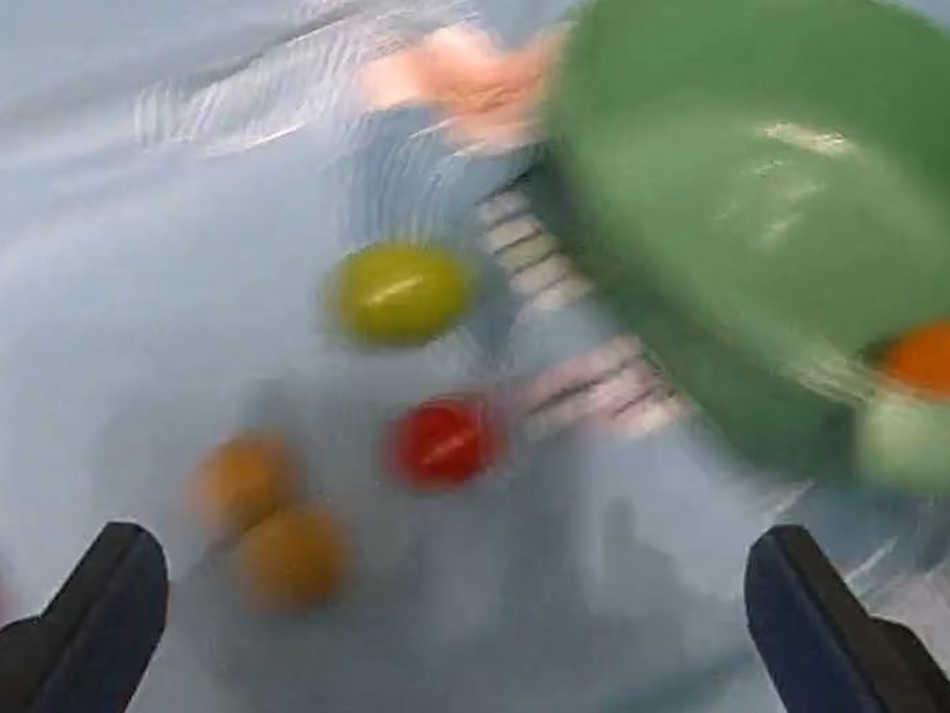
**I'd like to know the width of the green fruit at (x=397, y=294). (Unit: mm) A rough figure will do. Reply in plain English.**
The green fruit at (x=397, y=294): about 43 mm.

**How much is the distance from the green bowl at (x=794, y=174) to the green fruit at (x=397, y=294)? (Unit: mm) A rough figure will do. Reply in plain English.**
It's about 179 mm.

